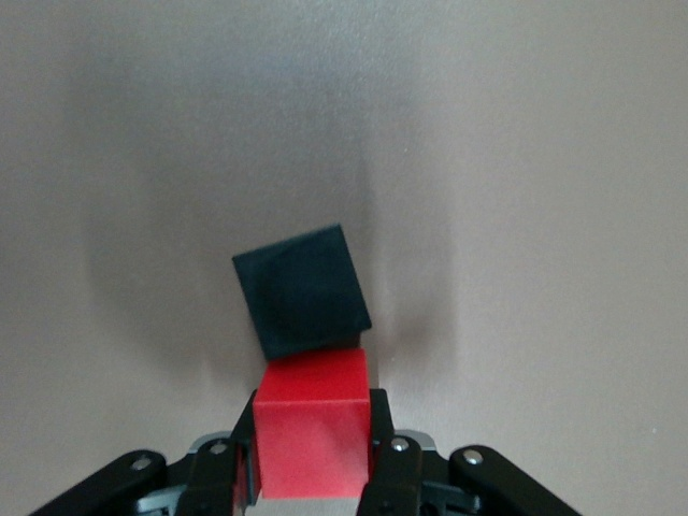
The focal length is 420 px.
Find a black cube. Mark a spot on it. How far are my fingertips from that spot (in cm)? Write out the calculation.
Where the fingertips would meet: at (319, 411), depth: about 16.4 cm
Black cube: at (301, 290), depth: about 12.5 cm
Forward = object depth - fingertip depth = 12.5 - 16.4 = -3.9 cm
Right of the fingertips: about -0.3 cm
Down from the fingertips: about -5.0 cm
Straight-line distance = sqrt(forward^2 + right^2 + down^2) = sqrt((-3.9)^2 + (-0.3)^2 + (-5.0)^2) = 6.3 cm
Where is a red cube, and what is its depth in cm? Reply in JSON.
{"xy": [314, 436], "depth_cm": 11.8}
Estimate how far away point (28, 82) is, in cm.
15.1
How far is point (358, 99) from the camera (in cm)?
15.8
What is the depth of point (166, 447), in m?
0.163
